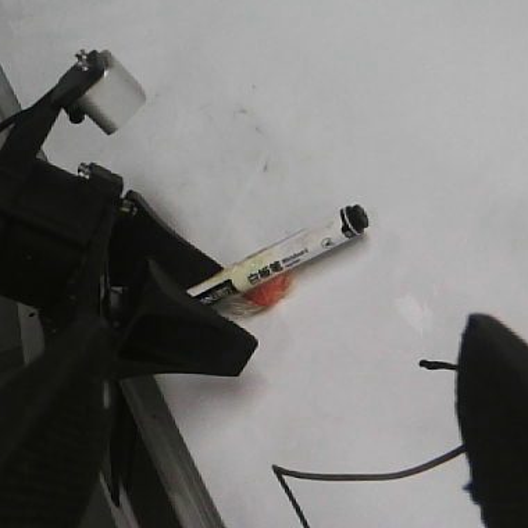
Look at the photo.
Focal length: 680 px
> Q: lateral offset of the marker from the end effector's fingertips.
10 mm to the right
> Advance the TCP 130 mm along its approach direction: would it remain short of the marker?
Yes
